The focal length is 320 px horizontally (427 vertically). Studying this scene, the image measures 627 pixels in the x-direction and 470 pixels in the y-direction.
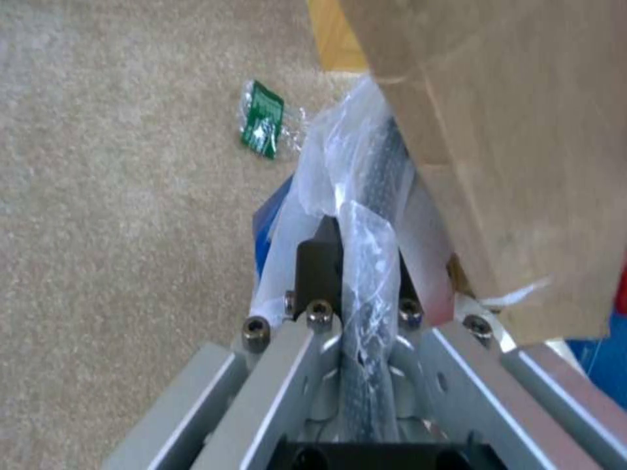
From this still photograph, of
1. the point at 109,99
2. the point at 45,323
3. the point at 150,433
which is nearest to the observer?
the point at 150,433

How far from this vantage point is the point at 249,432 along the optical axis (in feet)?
0.205

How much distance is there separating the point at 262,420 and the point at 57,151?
1.586 feet

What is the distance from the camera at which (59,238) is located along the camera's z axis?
1.256 feet

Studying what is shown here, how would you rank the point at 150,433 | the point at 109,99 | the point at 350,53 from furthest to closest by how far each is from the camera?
the point at 350,53 → the point at 109,99 → the point at 150,433

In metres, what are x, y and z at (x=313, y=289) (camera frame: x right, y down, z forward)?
(0.001, 0.013, 0.109)

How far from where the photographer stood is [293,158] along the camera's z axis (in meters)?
0.521

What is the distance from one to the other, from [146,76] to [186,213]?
0.178 metres

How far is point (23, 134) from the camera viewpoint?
0.402 meters

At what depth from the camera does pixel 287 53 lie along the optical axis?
0.581 meters

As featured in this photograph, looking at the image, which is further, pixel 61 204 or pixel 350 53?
pixel 350 53

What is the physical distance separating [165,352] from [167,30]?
382 millimetres

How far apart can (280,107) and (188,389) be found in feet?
1.597

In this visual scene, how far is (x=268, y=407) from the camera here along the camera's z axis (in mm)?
67

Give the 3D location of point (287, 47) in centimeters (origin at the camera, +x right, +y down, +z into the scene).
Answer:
(-4.6, -26.3, 58.4)

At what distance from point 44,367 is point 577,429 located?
0.452m

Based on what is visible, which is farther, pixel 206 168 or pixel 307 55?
pixel 307 55

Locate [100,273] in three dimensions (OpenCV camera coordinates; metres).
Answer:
(-0.259, 0.033, 0.387)

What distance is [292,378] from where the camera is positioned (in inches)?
2.94

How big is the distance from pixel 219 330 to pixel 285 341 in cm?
35.6

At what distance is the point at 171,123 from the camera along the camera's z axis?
0.471 m

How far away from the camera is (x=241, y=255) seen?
452mm

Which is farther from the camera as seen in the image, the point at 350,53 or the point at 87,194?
the point at 350,53
